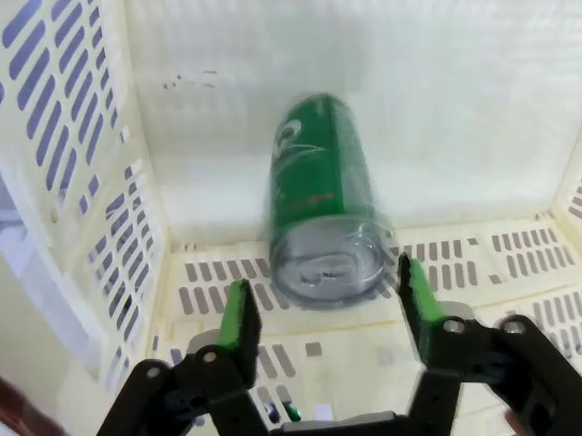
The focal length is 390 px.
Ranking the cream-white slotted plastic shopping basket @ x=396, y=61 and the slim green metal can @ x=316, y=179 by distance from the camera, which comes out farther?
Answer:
cream-white slotted plastic shopping basket
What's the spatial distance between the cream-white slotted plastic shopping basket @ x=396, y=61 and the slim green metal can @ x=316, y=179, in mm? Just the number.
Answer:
122
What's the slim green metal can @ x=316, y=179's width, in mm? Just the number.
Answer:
45
